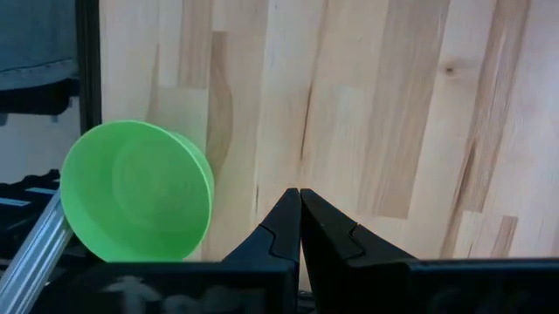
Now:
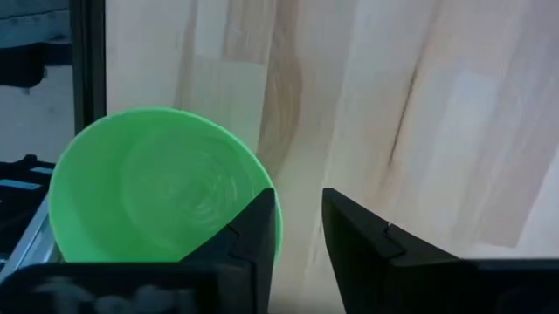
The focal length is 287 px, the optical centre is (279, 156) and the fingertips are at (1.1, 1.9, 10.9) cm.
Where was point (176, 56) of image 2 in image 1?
[147, 87]
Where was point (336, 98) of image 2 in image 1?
[257, 111]
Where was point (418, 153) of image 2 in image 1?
[322, 148]
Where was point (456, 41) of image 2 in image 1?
[336, 68]
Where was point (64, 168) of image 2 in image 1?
[68, 170]
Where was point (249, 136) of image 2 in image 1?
[200, 140]
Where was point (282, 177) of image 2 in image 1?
[225, 170]
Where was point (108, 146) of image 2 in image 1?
[101, 150]
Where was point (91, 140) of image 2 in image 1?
[87, 146]
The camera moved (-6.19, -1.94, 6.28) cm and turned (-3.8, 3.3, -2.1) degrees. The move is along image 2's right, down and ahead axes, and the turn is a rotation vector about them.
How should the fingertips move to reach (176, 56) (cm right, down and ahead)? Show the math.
Match in image 1: (147, 87)
Lens distortion: small
Corrected for the turn = (147, 87) rotated by (3.8, -3.3, 2.1) degrees = (127, 59)
Shift in x = 127 - 176 = -49 px
Pixels from centre = 127 - 279 = -152 px
Depth = (focal length * move right - pixels from centre * move ahead) / shift = (287 * (-6.19) - (-152) * 6.28) / (-49) = (-1776.53 - (-954.56)) / (-49) = -821.97 / (-49) = 16.8 cm
Right of the camera = (x - centre x) * depth / focal length = (176 - 279) * 16.8 / 287 = -6.0 cm
Down from the camera = (y - centre y) * depth / focal length = (56 - 156) * 16.8 / 287 = -5.9 cm
Offset = (right, down, depth) - fingertips = (-6.0, -5.9, 16.8) - (1.1, 1.9, 10.9) = (-7.1, -7.8, 5.9) cm
Would the fingertips close on that exact spot? no
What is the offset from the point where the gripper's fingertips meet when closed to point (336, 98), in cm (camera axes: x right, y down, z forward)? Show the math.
Match in image 1: (257, 111)
Lens distortion: small
Corrected for the turn = (257, 111) rotated by (3.8, -3.3, 2.1) degrees = (242, 90)
Shift in x = 242 - 336 = -94 px
Pixels from centre = 242 - 279 = -37 px
Depth = (focal length * move right - pixels from centre * move ahead) / shift = (287 * (-6.19) - (-37) * 6.28) / (-94) = (-1776.53 - (-232.36)) / (-94) = -1544.17 / (-94) = 16.4 cm
Right of the camera = (x - centre x) * depth / focal length = (336 - 279) * 16.4 / 287 = 3.3 cm
Down from the camera = (y - centre y) * depth / focal length = (98 - 156) * 16.4 / 287 = -3.3 cm
Offset = (right, down, depth) - fingertips = (3.3, -3.3, 16.4) - (1.1, 1.9, 10.9) = (2.2, -5.2, 5.5) cm
Would the fingertips close on that exact spot? no
